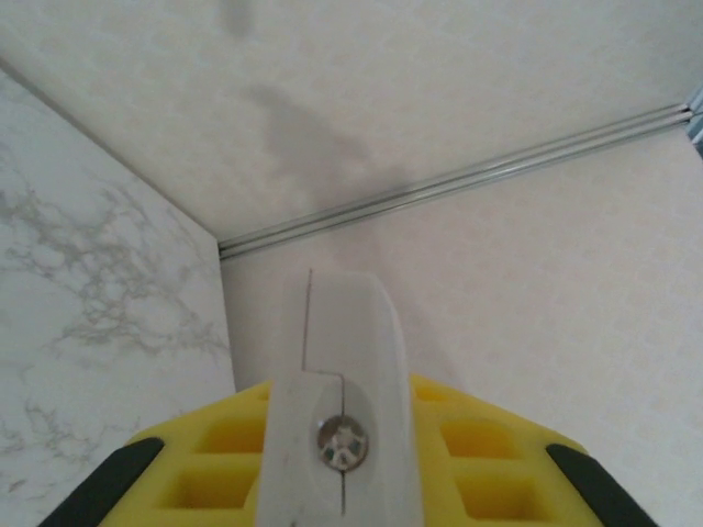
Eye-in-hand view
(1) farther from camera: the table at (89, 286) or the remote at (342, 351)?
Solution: The more distant is the table.
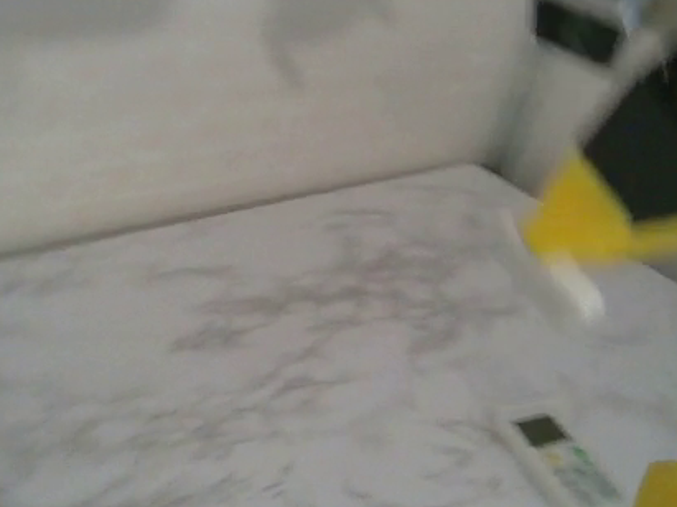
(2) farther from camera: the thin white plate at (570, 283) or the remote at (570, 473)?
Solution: The more distant is the remote.
